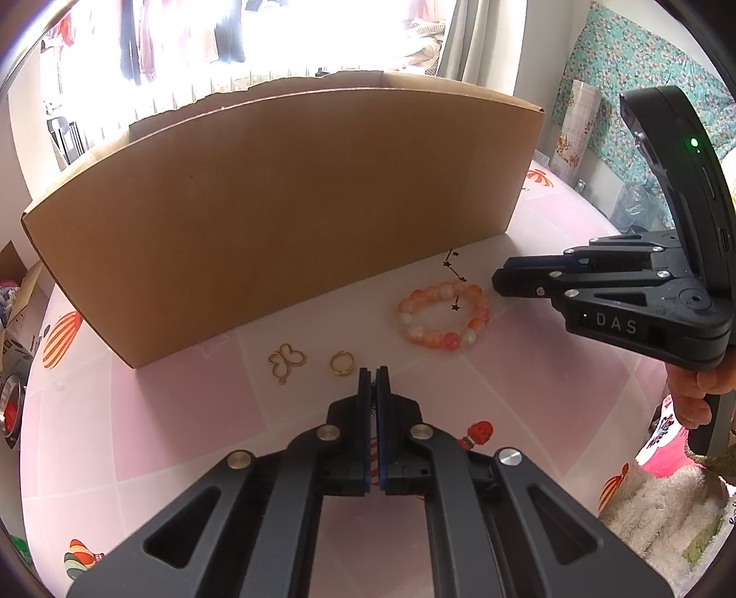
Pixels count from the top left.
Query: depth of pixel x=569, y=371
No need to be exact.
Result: 133 millimeters.
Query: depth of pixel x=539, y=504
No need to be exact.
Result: 49 millimeters.
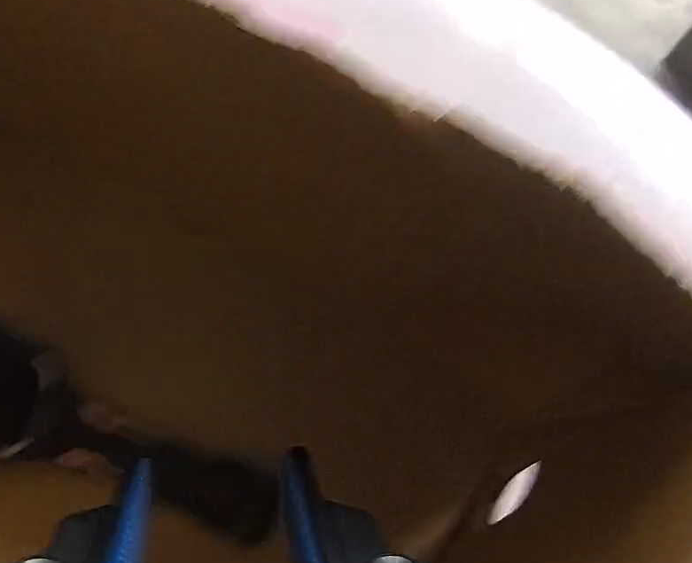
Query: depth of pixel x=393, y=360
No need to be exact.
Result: 168 millimeters.
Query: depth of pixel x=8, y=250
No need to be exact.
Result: 159 millimeters.
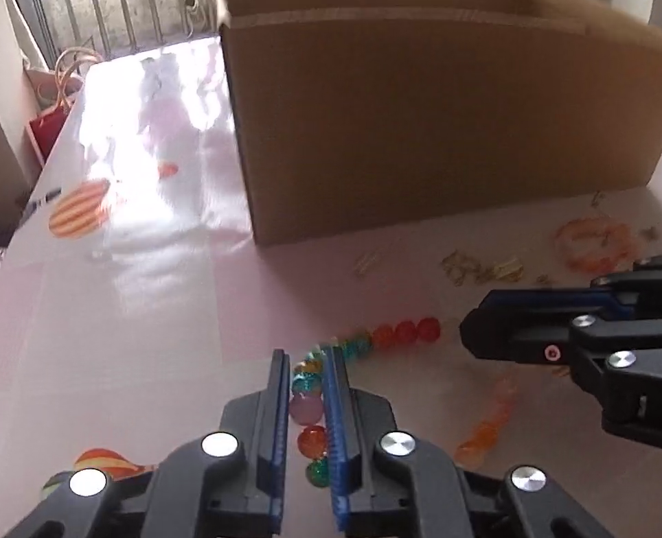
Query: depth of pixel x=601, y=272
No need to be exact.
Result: 203 millimeters.
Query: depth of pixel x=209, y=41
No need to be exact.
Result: 477 millimeters.
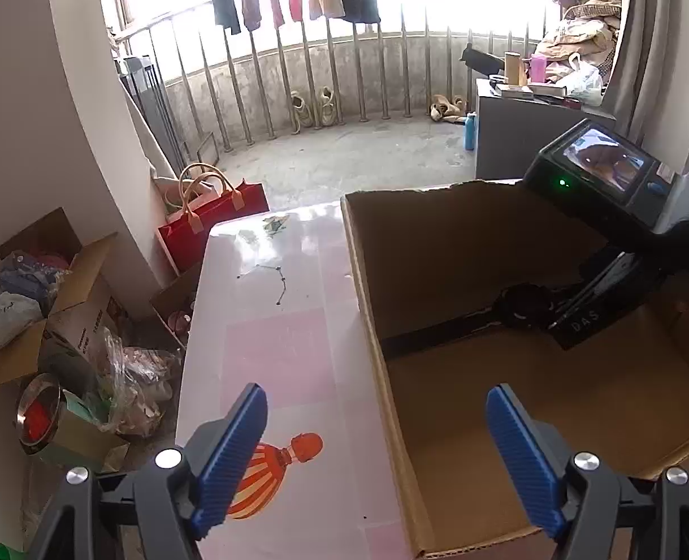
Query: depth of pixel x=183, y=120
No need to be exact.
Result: 2078 millimeters.
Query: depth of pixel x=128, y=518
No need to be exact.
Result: 54 millimeters.
